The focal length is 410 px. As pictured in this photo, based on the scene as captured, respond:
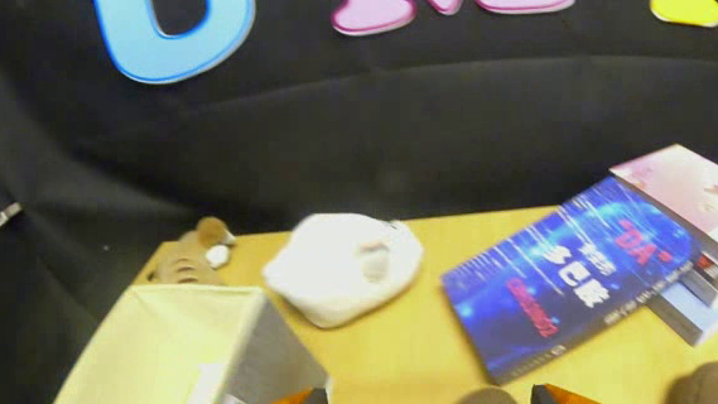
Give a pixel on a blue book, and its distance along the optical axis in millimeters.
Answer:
(570, 289), 375 millimeters

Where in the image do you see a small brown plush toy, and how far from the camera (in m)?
(192,251), 0.669 m

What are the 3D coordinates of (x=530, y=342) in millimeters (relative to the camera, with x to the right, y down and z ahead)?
(163, 157, 355)

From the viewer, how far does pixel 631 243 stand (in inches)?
14.79

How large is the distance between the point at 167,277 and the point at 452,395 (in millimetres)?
487

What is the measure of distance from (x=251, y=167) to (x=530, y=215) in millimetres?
497

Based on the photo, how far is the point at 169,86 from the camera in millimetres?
672

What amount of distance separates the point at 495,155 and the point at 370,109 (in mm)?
228

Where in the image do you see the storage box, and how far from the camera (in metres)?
[167,362], 0.439 metres

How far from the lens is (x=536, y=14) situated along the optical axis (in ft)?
1.734

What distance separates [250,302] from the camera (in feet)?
1.119

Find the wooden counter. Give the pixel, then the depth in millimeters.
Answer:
(395, 362), 436 millimeters

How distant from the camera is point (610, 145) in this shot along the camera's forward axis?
2.075ft

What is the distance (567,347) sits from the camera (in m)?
0.354

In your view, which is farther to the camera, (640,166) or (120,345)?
(640,166)

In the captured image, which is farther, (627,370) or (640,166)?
(640,166)

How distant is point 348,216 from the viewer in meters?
0.516

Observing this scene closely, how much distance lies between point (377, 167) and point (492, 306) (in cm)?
37.3

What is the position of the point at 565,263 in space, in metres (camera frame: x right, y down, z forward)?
(0.223, 0.075, 0.405)

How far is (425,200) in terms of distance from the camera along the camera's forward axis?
736 millimetres

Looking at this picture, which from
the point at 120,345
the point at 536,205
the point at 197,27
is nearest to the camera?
the point at 120,345
